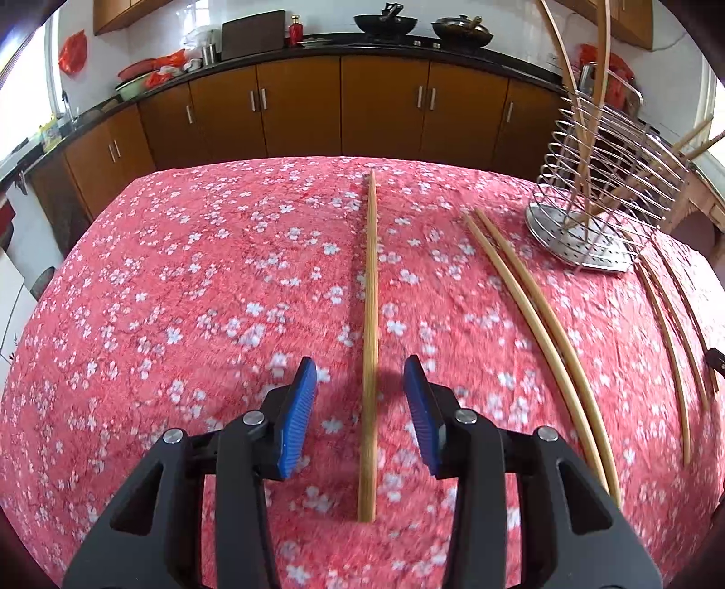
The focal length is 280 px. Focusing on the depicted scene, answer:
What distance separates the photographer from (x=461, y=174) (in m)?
0.260

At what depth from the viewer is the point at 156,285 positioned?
0.513 ft

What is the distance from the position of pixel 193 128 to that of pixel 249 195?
133.9 cm

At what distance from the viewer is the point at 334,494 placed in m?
0.091

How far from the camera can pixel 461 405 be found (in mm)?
116

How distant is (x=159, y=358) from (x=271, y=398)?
0.288ft

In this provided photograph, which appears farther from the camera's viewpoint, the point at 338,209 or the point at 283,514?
the point at 338,209

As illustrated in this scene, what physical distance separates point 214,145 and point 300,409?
150.2cm

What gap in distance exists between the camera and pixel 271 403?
0.284 ft

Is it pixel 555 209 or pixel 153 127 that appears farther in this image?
pixel 153 127

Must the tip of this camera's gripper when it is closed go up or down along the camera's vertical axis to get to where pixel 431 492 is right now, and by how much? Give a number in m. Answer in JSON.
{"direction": "down", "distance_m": 0.046}

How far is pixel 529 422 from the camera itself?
0.108 meters

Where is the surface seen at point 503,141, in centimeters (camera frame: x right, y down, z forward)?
(68.3, -73.8, 107.3)

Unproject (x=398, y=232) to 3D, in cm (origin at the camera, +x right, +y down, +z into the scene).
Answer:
(2.6, -4.4, 19.3)

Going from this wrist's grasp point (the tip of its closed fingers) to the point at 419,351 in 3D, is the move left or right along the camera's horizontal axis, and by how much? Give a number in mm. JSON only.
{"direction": "right", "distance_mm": 29}

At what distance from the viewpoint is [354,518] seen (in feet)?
0.276

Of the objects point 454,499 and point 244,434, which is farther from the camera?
point 454,499

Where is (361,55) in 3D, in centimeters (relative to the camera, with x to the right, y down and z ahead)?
(0.0, -97.1, 83.0)

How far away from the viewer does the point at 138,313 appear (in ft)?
0.460

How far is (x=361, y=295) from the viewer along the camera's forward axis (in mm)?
156

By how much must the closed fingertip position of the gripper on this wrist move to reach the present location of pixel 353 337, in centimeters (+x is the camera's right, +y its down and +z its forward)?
(-0.4, -1.3, 0.8)

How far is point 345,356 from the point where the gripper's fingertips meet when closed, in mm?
9

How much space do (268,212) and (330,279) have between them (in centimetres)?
9.1

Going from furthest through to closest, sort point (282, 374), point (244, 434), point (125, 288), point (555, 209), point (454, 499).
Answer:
point (555, 209) > point (125, 288) > point (282, 374) > point (454, 499) > point (244, 434)

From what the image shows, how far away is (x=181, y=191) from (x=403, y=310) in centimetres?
25.6

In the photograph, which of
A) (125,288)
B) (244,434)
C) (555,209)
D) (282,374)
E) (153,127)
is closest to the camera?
(244,434)

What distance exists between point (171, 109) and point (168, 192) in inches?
51.86
